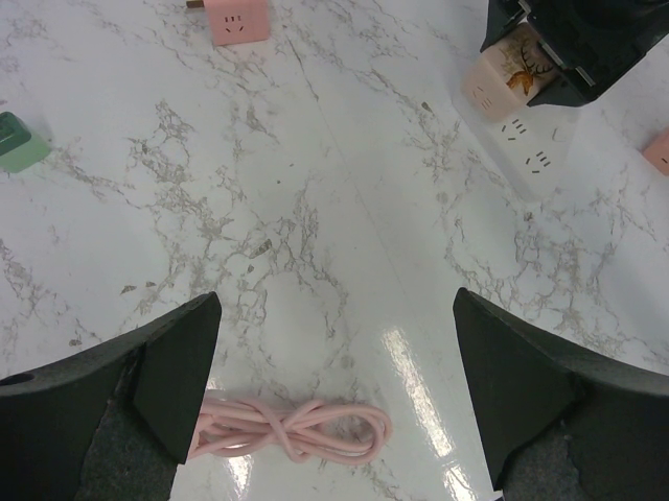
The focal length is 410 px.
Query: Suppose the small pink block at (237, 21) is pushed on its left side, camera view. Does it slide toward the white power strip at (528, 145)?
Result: Yes
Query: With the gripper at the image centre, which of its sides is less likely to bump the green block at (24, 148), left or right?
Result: Right
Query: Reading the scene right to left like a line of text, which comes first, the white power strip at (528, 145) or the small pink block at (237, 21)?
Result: The white power strip
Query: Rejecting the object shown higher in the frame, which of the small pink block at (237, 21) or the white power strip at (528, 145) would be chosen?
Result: The white power strip
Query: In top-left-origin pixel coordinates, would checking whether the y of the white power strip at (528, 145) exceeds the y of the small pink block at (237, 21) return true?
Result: Yes
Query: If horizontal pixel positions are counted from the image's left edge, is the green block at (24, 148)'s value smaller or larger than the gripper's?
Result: Smaller
